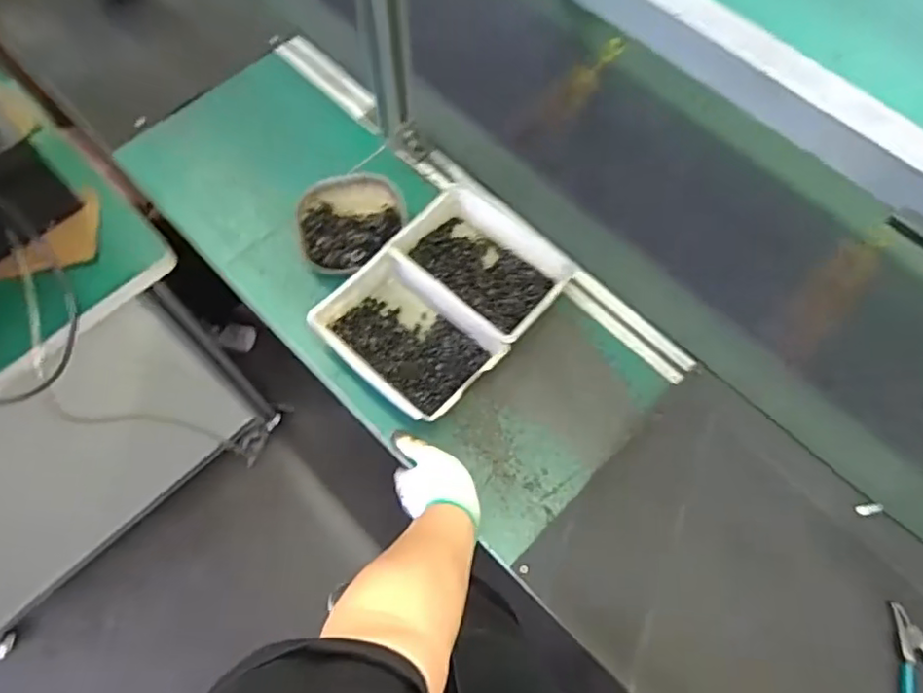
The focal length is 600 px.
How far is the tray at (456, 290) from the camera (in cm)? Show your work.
Edge pixels: (359, 376), (518, 220)
Physical size ≈ 28.0 cm
Size in pixels = sqrt((518 - 359)^2 + (376 - 220)^2) = 223 px
Distance from the camera = focal length * physical size / size in pixels = 600 * 28.0 / 223 = 75.3 cm
